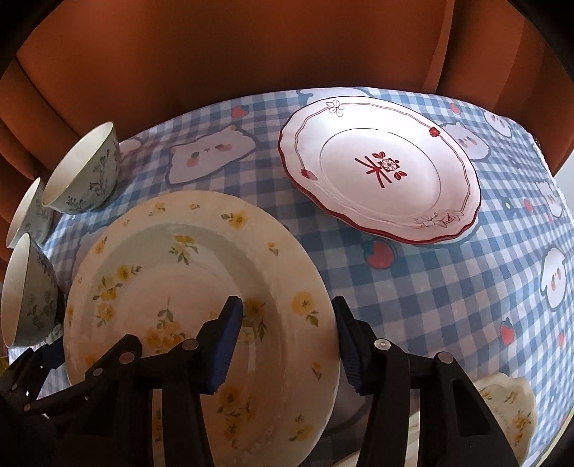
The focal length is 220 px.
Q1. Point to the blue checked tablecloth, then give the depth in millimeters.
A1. (x=448, y=287), 131 millimeters

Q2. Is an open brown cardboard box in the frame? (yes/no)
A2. no

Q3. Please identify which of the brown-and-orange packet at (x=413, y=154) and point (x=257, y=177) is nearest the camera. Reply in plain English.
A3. I can't see the brown-and-orange packet here.

